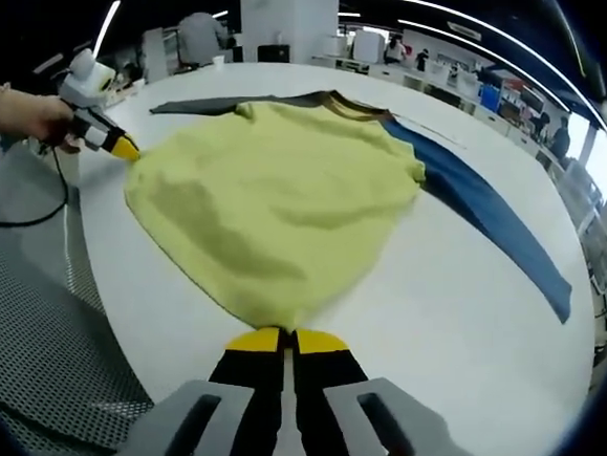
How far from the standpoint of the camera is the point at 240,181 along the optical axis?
19.3cm

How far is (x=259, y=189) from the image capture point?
0.191 meters

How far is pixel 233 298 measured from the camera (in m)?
0.130

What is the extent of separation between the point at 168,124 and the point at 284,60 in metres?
2.675

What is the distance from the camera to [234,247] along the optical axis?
0.482 ft

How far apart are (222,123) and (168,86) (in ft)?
2.872

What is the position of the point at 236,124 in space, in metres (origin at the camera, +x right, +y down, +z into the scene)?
(-0.102, -0.163, 0.310)

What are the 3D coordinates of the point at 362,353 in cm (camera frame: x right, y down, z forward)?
(3.5, 7.3, 11.1)

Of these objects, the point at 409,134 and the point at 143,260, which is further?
the point at 409,134

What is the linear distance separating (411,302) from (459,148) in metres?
0.379

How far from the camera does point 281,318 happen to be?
4.70 inches

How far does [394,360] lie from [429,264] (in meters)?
0.083

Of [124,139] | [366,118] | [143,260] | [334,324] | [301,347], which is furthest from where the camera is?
[366,118]

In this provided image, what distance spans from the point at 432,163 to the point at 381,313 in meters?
0.227

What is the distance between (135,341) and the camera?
101mm

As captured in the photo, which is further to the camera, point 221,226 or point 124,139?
point 124,139

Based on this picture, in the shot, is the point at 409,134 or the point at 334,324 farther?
the point at 409,134

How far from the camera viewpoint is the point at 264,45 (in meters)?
2.072

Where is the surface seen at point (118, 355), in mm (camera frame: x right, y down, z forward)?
(-121, 86, 90)

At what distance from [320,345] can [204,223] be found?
0.123 metres

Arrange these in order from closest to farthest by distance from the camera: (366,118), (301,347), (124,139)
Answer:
(301,347) < (124,139) < (366,118)

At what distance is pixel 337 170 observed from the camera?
0.732ft

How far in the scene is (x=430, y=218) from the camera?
7.60 inches
